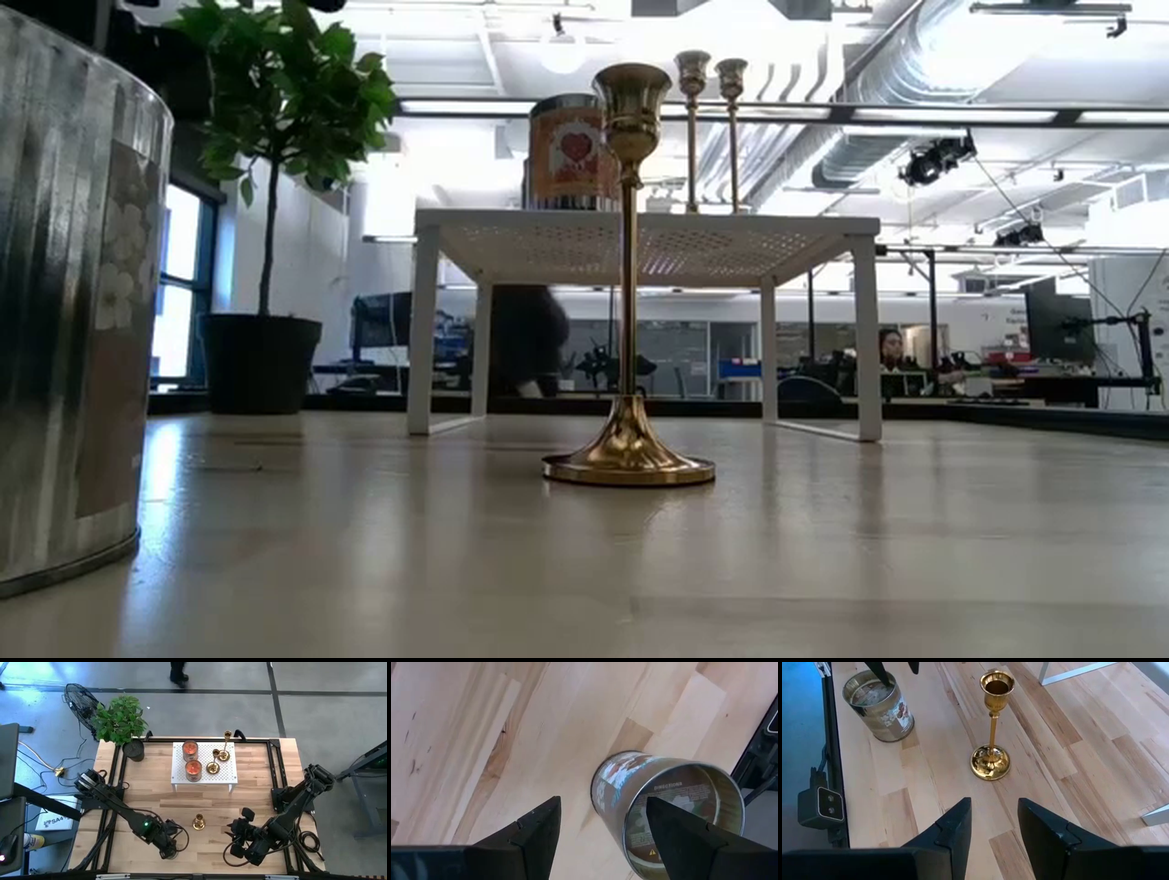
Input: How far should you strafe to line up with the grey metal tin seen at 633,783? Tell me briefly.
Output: 17mm to the right, roughly.
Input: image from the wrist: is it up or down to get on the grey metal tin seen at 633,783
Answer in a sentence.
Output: Move the hand up.
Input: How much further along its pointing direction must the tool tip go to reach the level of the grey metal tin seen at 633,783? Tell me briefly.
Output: 6mm.
